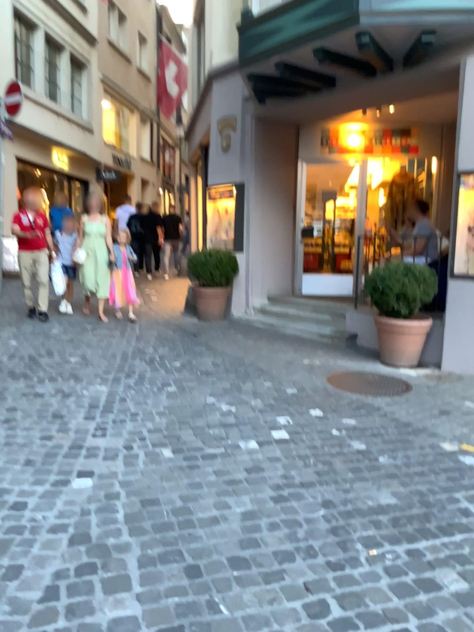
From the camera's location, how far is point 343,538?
2223 millimetres

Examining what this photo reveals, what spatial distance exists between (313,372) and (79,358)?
6.82 ft

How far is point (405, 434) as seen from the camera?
11.1 ft

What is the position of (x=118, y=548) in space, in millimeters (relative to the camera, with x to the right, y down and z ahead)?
(-465, 945, 2064)

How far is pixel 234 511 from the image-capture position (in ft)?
7.84

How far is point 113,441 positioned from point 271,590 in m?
1.56

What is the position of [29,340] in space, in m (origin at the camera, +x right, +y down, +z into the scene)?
(-1.94, 0.30, 4.91)

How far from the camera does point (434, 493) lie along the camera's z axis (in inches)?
103

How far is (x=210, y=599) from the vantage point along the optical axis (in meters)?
1.75

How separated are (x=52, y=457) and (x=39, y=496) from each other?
1.49 feet

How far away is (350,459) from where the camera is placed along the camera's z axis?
3002 mm

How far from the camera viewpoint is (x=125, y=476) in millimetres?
2682

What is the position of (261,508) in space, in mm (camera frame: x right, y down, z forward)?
(119, 928, 2428)

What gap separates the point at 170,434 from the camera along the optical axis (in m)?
3.27

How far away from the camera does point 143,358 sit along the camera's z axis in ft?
15.6

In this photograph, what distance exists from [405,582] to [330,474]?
0.88 meters

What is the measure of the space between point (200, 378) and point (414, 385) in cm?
185

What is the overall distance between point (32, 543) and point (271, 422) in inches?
70.2
